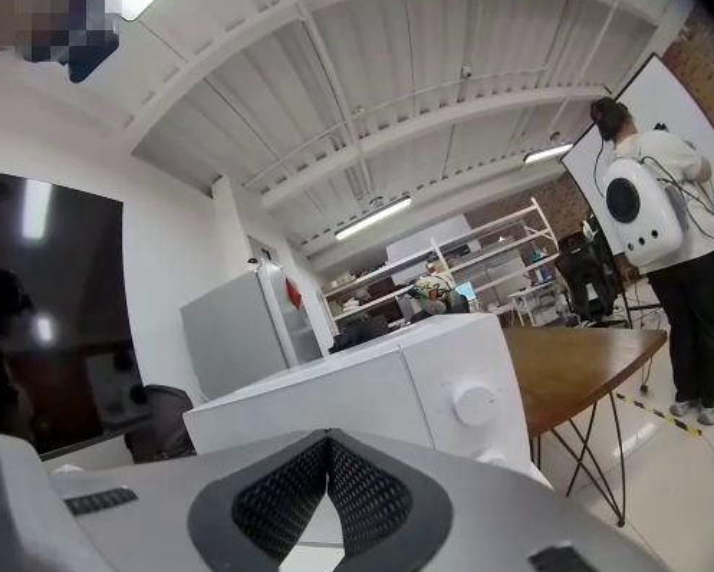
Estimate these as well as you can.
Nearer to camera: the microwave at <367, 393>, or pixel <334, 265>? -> microwave at <367, 393>
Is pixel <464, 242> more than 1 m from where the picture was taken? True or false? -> True.
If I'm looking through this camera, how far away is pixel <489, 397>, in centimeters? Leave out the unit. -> 16.2
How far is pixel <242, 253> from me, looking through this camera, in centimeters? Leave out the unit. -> 160.0
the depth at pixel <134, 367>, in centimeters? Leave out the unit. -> 35.5
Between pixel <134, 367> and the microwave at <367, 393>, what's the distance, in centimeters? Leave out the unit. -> 60.1
